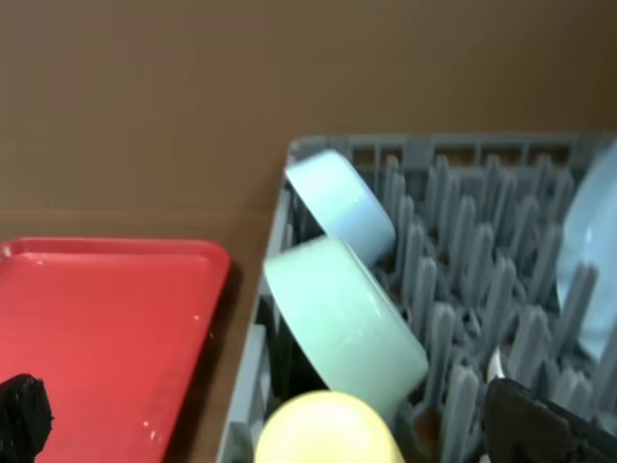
Comparing the spot at x=324, y=30 with the cup near x=332, y=442, the nearer to the camera is the cup near x=332, y=442.
The spot at x=333, y=173 appears at a camera distance of thirty-nine centimetres.
The direct distance between the cup near x=332, y=442 and the spot at x=324, y=30 works out to forty-five centimetres.
The camera's distance to the spot at x=403, y=305 comes out to forty-one centimetres.
From the spot at x=403, y=305 to the spot at x=333, y=173 it is thirteen centimetres.
